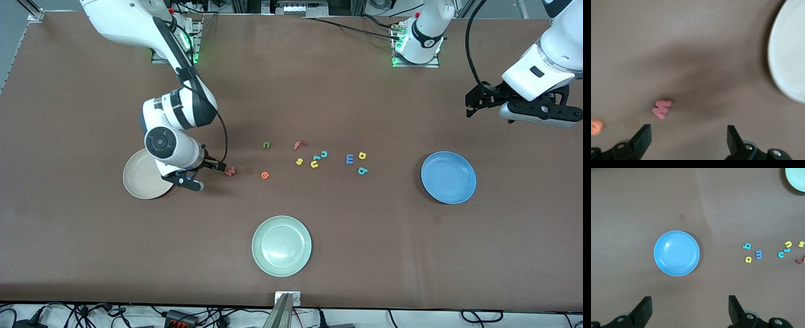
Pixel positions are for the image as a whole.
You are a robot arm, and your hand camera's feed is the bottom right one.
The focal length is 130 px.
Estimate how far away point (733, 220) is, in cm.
55.7
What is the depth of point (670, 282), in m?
0.593
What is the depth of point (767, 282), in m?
0.578
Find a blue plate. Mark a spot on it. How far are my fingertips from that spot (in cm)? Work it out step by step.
Where the fingertips would meet: pixel (690, 298), depth ~ 16.4 cm
Blue plate: pixel (676, 253), depth ~ 57.5 cm
Forward = object depth - fingertip depth = 57.5 - 16.4 = 41.1 cm
Right of the fingertips ~ -8.8 cm
Down from the fingertips ~ -4.4 cm
Straight-line distance = sqrt(forward**2 + right**2 + down**2) = sqrt(41.1**2 + (-8.8)**2 + (-4.4)**2) = 42.3 cm
